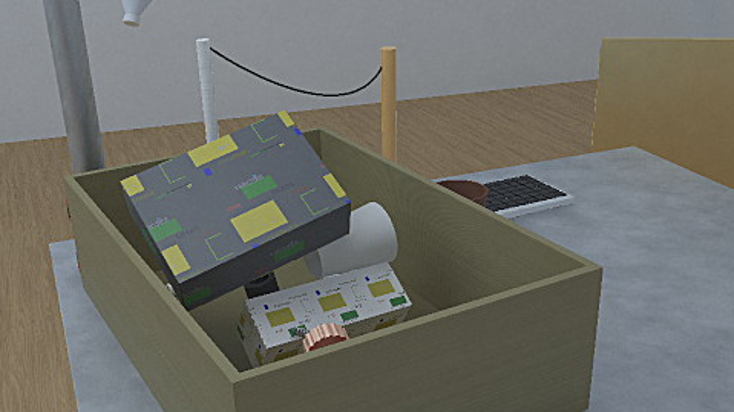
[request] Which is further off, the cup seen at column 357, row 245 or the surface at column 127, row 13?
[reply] the surface at column 127, row 13
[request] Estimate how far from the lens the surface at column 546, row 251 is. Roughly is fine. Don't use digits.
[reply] nine hundred forty-eight millimetres
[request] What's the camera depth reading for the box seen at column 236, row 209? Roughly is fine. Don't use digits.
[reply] nine hundred eighty-three millimetres
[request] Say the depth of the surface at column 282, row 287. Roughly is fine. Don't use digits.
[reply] one thousand two hundred thirty-six millimetres
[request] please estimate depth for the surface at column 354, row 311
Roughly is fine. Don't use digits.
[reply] one thousand thirty millimetres
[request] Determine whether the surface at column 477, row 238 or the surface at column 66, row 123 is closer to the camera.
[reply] the surface at column 477, row 238
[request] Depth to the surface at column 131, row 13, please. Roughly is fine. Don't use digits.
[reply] one thousand six hundred fifty-eight millimetres
